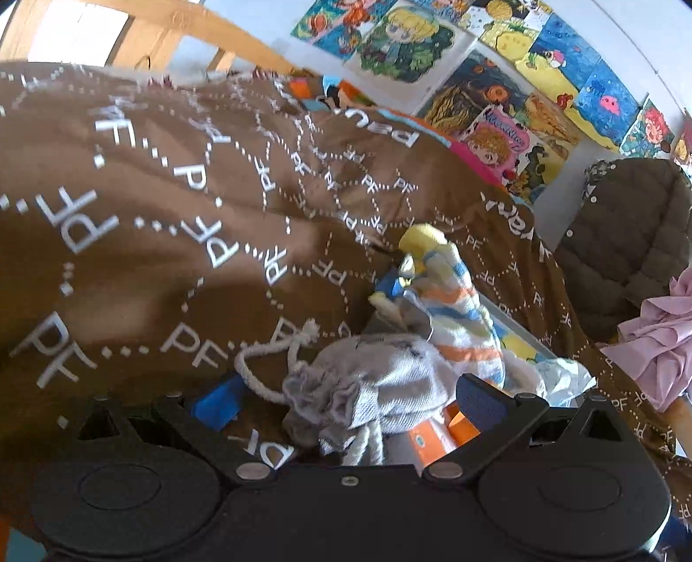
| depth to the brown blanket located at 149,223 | 14 cm |
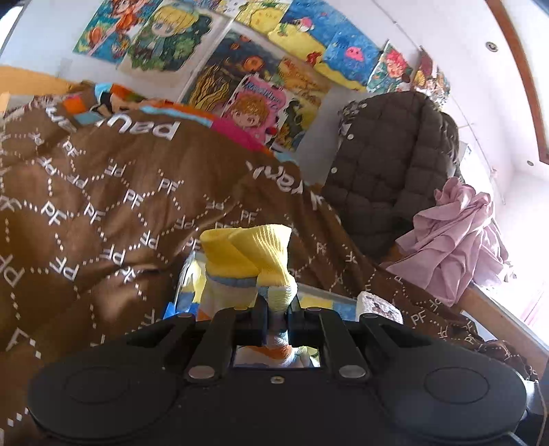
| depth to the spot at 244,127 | 96 cm |
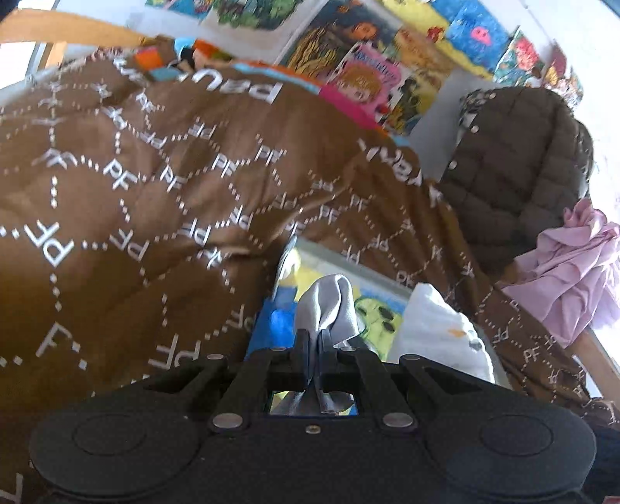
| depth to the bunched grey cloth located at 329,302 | 15 cm |
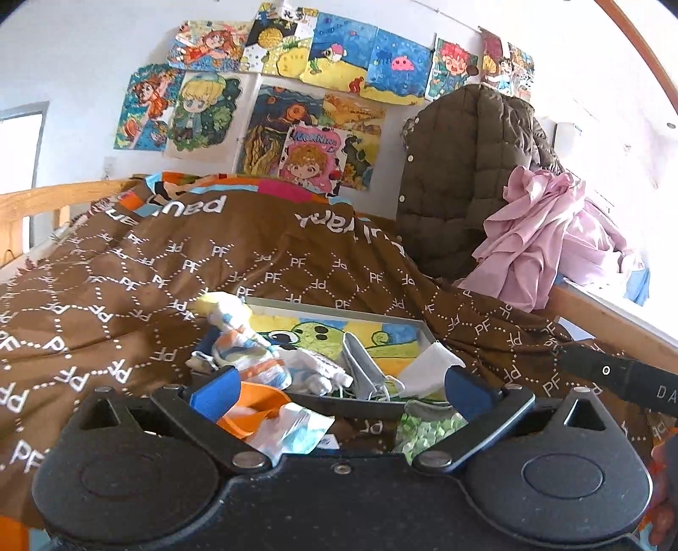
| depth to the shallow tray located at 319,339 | 54 cm |
